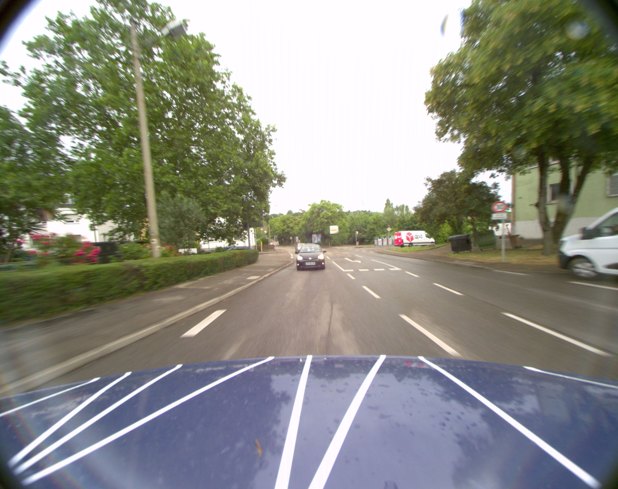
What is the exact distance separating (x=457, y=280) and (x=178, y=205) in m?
14.2

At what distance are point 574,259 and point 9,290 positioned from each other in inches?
585

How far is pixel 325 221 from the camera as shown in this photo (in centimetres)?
5285

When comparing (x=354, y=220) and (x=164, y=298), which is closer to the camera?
(x=164, y=298)

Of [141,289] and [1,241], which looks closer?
[141,289]

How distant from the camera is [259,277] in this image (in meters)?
10.6

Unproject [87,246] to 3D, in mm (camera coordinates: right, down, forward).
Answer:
(-6704, -22, 6525)

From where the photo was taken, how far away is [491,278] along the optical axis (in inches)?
328

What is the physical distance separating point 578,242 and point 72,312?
14.5m

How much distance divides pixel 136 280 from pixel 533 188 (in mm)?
25811

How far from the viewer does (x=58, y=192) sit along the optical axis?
12689 millimetres

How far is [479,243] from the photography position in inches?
603

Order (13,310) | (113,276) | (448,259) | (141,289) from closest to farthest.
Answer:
1. (13,310)
2. (113,276)
3. (141,289)
4. (448,259)

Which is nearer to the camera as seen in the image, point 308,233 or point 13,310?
point 13,310

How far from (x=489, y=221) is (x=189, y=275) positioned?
1705 cm

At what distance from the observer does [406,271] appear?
433 inches

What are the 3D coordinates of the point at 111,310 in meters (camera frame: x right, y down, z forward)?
(-5.27, 1.68, 5.76)

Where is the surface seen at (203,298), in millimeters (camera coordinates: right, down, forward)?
(-3337, 1594, 6760)

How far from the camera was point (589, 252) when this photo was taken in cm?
660

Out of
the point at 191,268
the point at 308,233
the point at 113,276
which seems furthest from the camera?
the point at 308,233

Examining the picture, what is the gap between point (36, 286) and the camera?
175 inches

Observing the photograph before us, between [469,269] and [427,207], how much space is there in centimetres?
607

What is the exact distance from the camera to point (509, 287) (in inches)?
261
